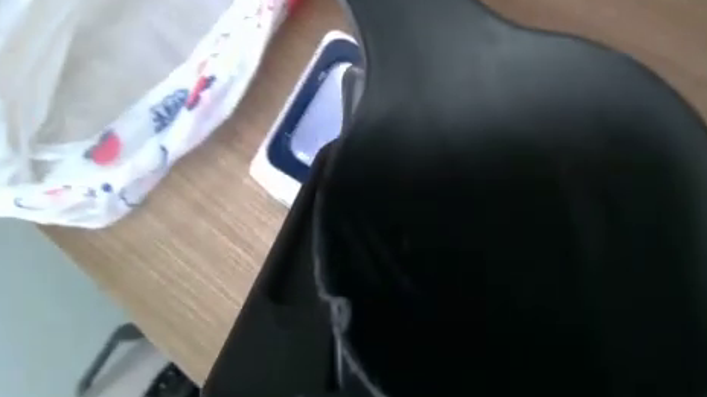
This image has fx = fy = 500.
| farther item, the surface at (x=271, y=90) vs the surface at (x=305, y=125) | The surface at (x=271, y=90). |
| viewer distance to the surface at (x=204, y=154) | 37.6 cm. |
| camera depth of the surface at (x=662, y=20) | 33.3 cm. |
